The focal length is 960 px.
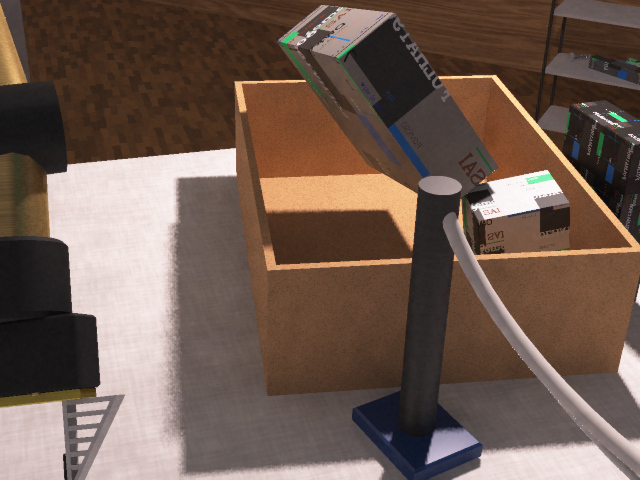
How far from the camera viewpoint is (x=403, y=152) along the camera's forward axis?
803mm

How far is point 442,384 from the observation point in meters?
0.796

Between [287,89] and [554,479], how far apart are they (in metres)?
0.542

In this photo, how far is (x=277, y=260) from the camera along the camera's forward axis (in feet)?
3.137

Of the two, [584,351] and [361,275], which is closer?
[361,275]

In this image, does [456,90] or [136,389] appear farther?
[456,90]

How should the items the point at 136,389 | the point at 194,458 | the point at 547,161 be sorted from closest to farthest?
1. the point at 194,458
2. the point at 136,389
3. the point at 547,161

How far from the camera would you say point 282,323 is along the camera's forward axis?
74.3cm

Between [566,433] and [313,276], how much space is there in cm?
23.4

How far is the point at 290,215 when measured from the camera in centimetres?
103.9

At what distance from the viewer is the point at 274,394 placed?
0.777m

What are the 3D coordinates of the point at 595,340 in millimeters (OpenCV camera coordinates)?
(229, 84, 796)

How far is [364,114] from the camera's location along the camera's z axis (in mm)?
832

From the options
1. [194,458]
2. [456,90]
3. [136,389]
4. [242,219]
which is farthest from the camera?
[456,90]

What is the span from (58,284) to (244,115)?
452mm

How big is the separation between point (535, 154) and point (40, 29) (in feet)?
10.603

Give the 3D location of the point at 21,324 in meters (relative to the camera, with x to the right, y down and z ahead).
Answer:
(-0.172, 0.049, 0.550)

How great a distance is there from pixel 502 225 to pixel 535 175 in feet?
0.225

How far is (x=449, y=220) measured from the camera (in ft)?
2.043

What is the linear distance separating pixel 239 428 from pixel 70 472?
216 mm

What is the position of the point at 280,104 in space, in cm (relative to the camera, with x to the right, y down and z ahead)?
(-4.4, -15.2, 107.4)

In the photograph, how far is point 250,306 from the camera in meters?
0.889

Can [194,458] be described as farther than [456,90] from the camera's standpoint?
No
